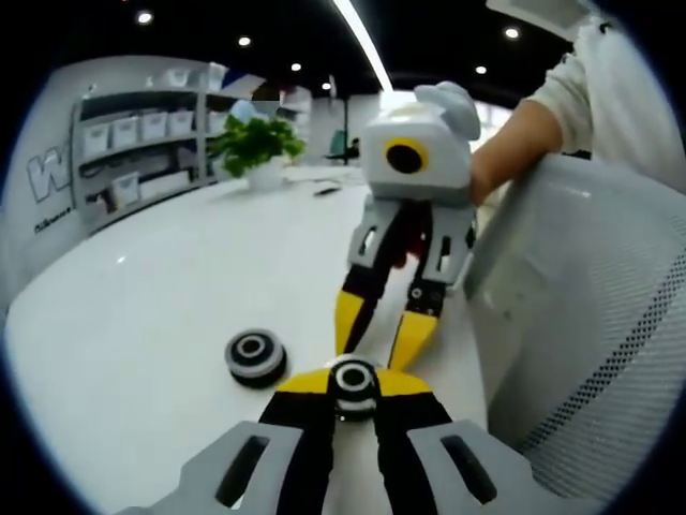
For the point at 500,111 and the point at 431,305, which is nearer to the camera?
the point at 431,305

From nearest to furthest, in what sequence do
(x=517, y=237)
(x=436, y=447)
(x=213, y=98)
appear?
(x=436, y=447) → (x=517, y=237) → (x=213, y=98)

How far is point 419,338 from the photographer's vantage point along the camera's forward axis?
0.405 ft

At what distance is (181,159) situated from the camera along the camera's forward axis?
1970 millimetres

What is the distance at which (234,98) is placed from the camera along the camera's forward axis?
2.01 meters

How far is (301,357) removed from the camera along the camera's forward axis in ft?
0.50

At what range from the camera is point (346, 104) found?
179.4 centimetres

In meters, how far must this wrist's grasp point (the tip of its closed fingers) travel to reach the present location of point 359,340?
0.04

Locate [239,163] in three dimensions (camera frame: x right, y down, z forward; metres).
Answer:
(-0.383, -0.351, 0.684)

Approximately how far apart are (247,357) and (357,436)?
8.2cm

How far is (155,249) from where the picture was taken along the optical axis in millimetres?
323

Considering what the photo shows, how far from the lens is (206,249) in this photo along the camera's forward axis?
12.53 inches

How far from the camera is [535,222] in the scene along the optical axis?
183 millimetres

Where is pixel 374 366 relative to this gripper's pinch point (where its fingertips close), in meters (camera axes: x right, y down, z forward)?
(0.012, 0.004, 0.011)

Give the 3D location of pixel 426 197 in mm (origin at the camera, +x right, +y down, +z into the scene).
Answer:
(56, -47, 151)

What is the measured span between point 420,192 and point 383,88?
5.07 metres

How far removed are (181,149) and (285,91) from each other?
6.833 feet

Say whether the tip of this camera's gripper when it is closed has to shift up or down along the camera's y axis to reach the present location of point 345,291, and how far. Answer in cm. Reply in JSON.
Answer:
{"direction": "up", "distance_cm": 3.9}

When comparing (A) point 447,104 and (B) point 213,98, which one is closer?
(A) point 447,104

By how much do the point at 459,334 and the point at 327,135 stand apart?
16.451 ft

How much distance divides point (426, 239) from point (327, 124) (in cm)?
501.6

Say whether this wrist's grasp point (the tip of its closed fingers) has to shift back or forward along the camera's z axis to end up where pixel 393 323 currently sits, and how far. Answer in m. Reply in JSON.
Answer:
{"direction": "forward", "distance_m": 0.073}

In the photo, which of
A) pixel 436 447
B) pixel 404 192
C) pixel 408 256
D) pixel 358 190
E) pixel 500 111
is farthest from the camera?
pixel 500 111

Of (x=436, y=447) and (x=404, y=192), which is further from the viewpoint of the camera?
(x=404, y=192)

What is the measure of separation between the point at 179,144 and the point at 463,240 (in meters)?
2.96

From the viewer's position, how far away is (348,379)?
0.12 meters

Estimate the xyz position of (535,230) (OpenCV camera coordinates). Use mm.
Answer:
(201, -36, 182)
